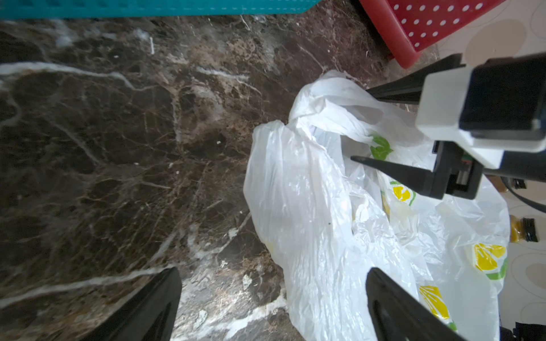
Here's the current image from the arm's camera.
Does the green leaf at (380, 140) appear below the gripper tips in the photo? No.
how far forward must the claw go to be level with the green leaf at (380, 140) 5.4in or so.
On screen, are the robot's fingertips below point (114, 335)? No.
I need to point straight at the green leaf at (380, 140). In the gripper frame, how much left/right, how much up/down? Shift 4.7in right and 0.8in up.
